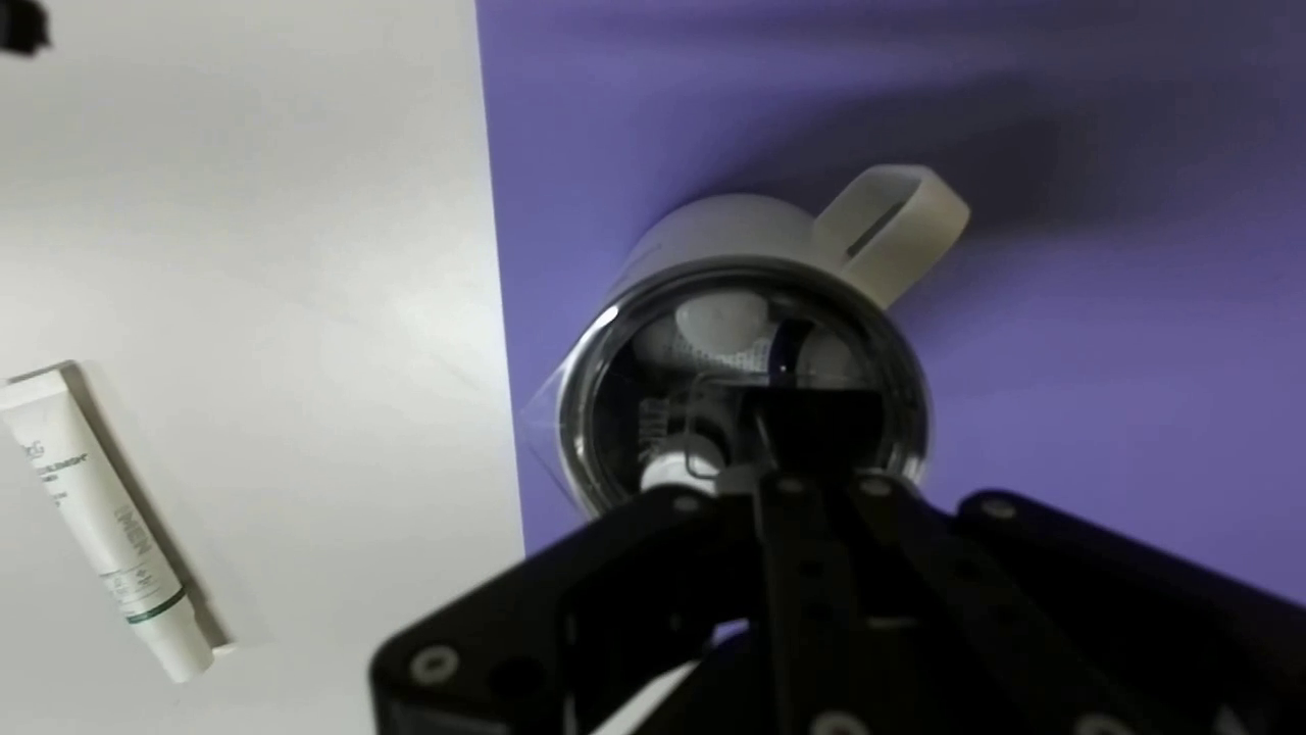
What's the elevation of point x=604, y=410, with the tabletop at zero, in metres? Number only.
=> 0.097
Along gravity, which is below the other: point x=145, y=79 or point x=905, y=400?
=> point x=145, y=79
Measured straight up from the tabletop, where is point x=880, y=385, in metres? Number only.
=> 0.095
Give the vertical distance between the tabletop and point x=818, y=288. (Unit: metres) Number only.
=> 0.097
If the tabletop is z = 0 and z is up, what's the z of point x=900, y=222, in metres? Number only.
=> 0.081
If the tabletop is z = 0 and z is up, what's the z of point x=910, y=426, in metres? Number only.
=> 0.099
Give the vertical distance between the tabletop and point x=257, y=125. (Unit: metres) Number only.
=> 0.000
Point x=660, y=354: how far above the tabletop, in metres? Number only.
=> 0.089
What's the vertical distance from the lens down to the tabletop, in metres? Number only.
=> 0.251
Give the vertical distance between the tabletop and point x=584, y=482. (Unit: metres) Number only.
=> 0.099
